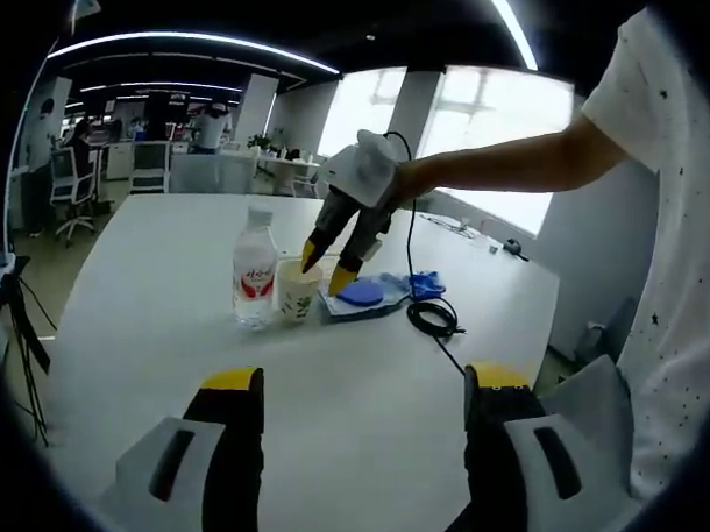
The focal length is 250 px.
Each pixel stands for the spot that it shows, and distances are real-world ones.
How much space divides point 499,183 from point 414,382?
0.296m

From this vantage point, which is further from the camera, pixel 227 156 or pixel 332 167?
pixel 227 156

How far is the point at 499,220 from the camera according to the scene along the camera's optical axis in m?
2.187

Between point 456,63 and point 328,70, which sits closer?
point 456,63

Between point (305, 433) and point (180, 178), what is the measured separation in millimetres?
1134

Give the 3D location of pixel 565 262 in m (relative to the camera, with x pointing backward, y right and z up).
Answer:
(-1.704, 2.006, 0.022)

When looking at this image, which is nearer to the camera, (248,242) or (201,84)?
(248,242)

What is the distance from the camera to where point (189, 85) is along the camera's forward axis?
144.98 inches

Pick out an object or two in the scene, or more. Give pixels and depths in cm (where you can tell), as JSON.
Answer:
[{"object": "water bottle", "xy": [254, 270]}, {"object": "white tabletop", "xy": [158, 288], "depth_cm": 32.7}, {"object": "black cable", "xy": [433, 318]}, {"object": "cup", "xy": [296, 293], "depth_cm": 34.4}, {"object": "wipes pack", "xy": [363, 293], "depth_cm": 48.7}]

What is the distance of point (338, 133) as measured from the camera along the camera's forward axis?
4054 millimetres

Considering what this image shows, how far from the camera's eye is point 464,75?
2171 mm

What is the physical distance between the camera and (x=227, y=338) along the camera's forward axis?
0.301 m

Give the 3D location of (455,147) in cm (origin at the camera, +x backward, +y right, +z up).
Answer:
(-248.2, 118.4, 140.6)

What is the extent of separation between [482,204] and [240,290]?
2643mm

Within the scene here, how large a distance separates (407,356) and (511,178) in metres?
0.303

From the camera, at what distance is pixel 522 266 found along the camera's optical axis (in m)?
1.253

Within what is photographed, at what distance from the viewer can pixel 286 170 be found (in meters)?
3.811

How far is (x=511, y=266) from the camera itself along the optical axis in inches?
46.10
